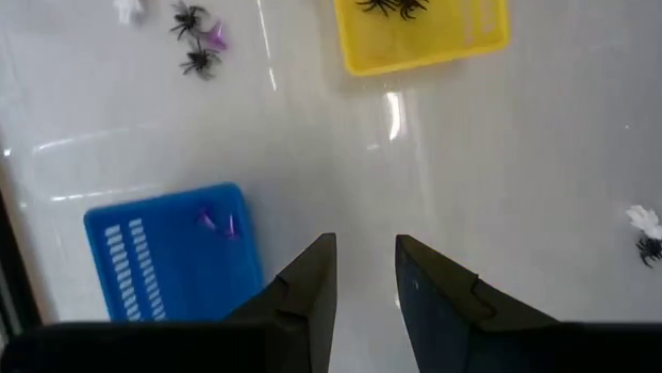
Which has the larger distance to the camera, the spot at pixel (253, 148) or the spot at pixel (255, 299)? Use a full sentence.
Of the pair the spot at pixel (253, 148) and the spot at pixel (255, 299), the one farther out is the spot at pixel (253, 148).
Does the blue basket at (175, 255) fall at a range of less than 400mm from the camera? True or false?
True
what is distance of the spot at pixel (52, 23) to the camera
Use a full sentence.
The spot at pixel (52, 23) has a depth from the camera of 283mm.
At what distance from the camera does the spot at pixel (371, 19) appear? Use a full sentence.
The spot at pixel (371, 19) has a depth from the camera of 279mm.
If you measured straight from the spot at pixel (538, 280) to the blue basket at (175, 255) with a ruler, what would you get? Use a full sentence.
A string stretched from the spot at pixel (538, 280) to the blue basket at (175, 255) would measure 325mm.
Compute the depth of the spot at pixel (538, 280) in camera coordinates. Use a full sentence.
In this image, the depth of the spot at pixel (538, 280) is roughly 308mm.
